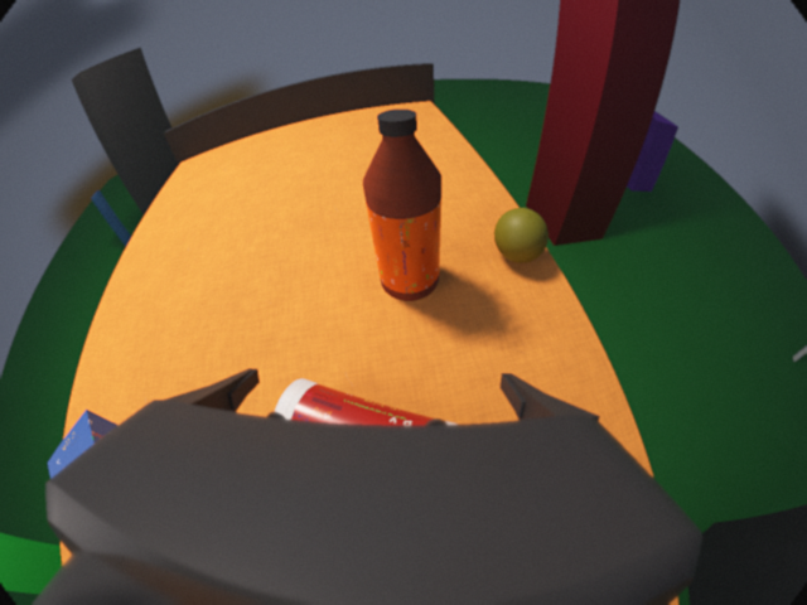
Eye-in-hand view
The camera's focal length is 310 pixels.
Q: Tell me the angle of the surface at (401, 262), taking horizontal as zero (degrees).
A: 90°
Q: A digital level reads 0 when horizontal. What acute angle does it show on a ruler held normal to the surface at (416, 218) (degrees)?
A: 0°
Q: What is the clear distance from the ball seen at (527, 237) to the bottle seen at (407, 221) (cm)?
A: 7.2 cm
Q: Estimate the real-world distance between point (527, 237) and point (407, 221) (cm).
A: 14.7 cm
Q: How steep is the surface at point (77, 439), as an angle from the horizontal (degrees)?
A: 0°
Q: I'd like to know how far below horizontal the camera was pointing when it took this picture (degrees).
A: 54°
